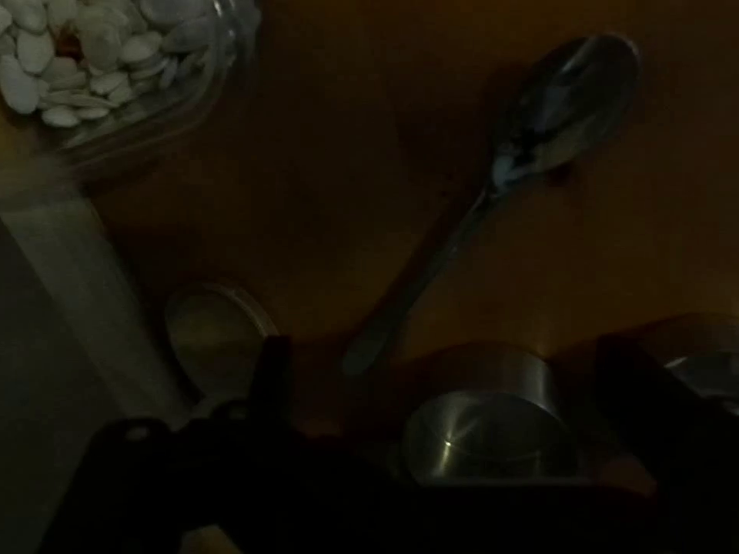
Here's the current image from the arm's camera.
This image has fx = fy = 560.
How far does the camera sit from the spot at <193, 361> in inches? 10.8 in.
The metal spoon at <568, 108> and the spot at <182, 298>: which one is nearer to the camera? The metal spoon at <568, 108>.
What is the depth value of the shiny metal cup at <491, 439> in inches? 9.4 in.
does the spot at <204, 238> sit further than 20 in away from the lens No.
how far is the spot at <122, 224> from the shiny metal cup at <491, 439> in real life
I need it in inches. 7.5 in.
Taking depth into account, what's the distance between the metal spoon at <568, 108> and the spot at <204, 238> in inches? 6.2 in.
